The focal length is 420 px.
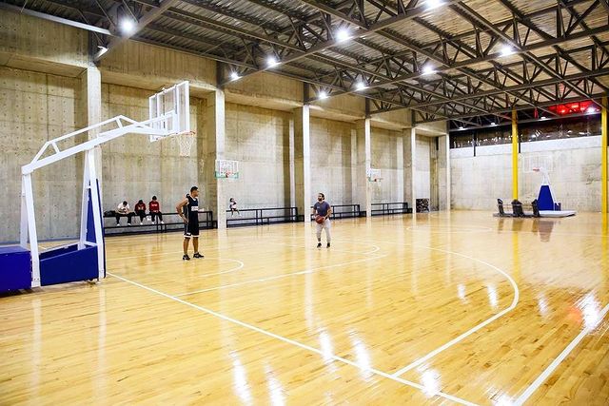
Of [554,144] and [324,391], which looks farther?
[554,144]

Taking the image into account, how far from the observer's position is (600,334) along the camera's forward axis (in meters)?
4.60

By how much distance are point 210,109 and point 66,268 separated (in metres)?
13.5

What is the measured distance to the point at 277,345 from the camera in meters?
4.39

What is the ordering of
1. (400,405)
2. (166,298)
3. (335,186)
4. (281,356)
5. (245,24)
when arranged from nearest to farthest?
(400,405), (281,356), (166,298), (245,24), (335,186)

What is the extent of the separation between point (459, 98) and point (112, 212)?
60.1 ft

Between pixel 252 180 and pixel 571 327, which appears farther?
pixel 252 180

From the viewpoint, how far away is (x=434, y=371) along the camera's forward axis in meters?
3.67

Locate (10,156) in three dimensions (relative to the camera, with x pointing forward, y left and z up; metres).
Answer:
(14.92, 10.43, 1.66)

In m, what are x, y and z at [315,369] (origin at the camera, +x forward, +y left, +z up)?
(3.76, -0.10, -1.49)

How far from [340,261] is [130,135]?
41.0 feet

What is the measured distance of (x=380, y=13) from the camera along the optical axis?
41.9ft

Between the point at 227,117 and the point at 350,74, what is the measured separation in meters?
7.05

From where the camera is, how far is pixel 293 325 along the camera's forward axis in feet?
16.6

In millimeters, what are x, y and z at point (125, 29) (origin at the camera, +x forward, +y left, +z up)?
(13031, 5567, 5375)

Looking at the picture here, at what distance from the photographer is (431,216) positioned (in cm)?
2741

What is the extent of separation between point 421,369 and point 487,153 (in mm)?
33181

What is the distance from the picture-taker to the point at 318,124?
26.2 metres

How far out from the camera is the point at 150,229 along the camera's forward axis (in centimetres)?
1856

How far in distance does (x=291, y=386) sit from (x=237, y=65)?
54.0ft

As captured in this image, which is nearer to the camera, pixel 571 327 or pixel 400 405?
pixel 400 405

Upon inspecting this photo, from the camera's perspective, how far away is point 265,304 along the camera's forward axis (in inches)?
239

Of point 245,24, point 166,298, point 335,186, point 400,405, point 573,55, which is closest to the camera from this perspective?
point 400,405
